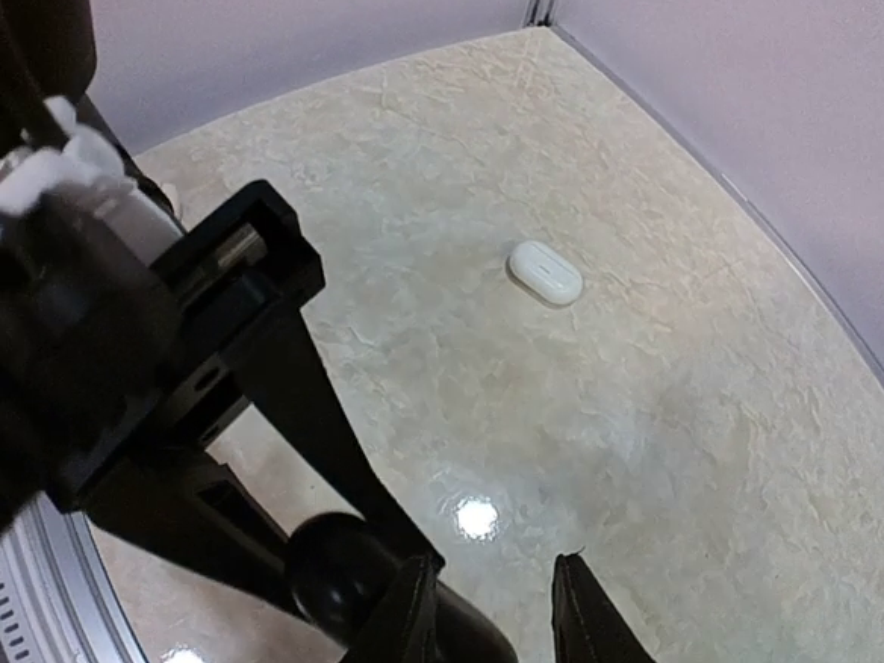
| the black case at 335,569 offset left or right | Left: 3.3cm. |
